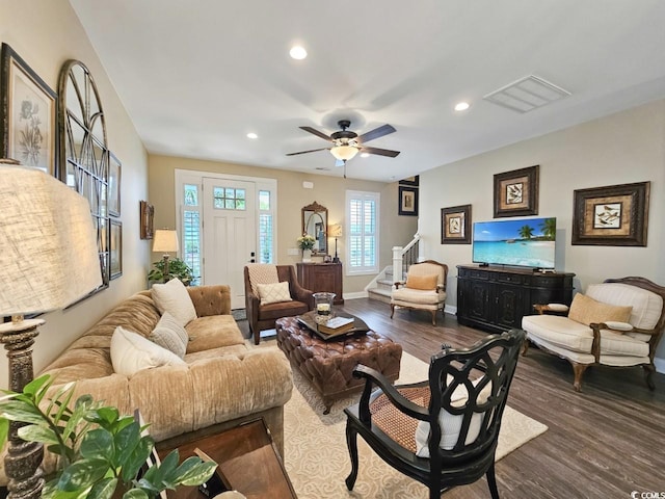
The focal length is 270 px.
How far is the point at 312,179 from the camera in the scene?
19.3 ft

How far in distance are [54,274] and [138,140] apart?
408 centimetres

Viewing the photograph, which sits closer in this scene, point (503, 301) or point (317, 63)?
point (317, 63)

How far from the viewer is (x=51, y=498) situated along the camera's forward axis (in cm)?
46

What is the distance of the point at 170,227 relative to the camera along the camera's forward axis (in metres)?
4.71

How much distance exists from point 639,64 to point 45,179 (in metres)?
3.72

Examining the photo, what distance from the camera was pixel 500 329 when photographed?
147 inches

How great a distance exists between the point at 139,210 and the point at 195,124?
1363 millimetres

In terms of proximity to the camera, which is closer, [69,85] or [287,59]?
[69,85]

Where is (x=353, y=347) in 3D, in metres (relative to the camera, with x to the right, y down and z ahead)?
(0.18, 0.83, 2.33)

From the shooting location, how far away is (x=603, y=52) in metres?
2.05

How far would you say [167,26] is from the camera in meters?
1.85

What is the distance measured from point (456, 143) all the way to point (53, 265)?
14.7 ft

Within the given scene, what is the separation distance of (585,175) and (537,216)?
0.69 meters

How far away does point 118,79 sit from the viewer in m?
2.45

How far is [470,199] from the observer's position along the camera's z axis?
4676mm

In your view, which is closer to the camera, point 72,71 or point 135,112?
point 72,71

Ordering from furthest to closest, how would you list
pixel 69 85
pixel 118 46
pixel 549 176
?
pixel 549 176, pixel 118 46, pixel 69 85

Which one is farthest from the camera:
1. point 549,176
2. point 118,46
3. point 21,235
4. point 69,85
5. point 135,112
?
point 549,176

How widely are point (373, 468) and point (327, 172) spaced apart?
5063mm

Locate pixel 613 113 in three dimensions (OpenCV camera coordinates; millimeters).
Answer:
(3149, -1519, 3068)

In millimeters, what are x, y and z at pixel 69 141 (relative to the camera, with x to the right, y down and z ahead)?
(-1475, -602, 1533)

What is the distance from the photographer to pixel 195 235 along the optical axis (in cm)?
491
